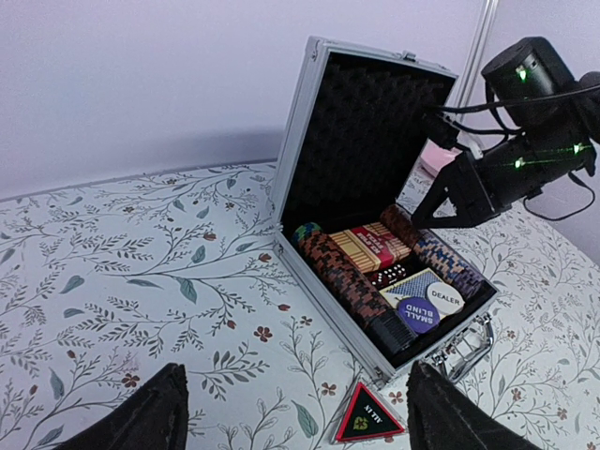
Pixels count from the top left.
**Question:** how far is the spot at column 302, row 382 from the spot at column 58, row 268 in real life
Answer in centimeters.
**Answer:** Looks like 28.7 centimeters.

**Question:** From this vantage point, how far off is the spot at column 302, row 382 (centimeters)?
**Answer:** The depth is 24.9 centimeters.

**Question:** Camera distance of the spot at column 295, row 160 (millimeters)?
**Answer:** The spot at column 295, row 160 sits about 300 millimeters away.

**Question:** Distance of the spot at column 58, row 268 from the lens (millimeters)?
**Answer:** I'd estimate 287 millimeters.

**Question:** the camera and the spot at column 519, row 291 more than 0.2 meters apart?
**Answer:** Yes.

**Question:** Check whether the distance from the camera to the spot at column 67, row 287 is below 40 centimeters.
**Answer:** Yes.

